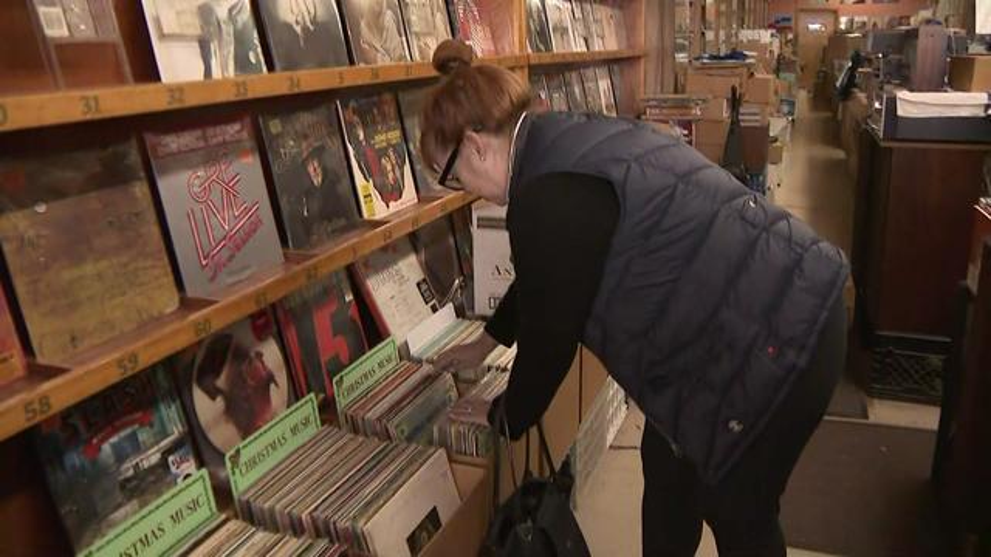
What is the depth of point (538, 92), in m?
2.829
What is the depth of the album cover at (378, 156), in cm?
181.7
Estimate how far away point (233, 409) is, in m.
1.462
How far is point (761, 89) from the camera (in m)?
4.660
